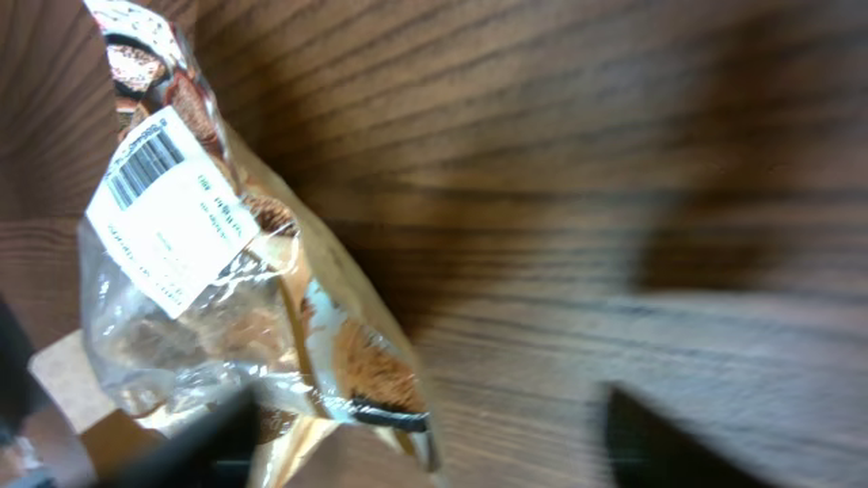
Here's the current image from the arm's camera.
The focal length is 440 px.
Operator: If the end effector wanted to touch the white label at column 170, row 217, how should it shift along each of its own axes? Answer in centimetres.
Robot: left 7 / up 3 / forward 3
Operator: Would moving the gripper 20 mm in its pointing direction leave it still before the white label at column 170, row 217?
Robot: yes
